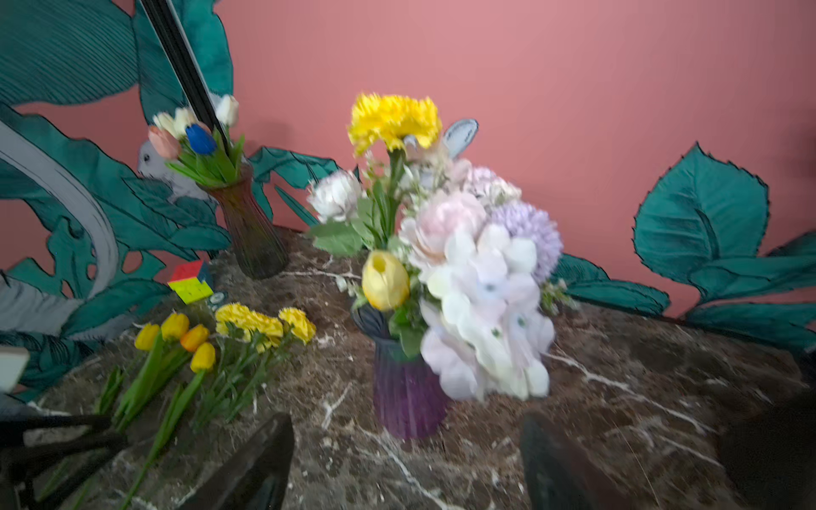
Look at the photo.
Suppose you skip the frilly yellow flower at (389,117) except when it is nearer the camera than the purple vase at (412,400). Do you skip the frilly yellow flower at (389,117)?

no

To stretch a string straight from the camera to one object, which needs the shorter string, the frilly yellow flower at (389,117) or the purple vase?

the frilly yellow flower

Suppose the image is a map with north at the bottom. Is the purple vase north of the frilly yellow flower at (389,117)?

yes

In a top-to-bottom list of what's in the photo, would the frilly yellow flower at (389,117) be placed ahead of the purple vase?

yes

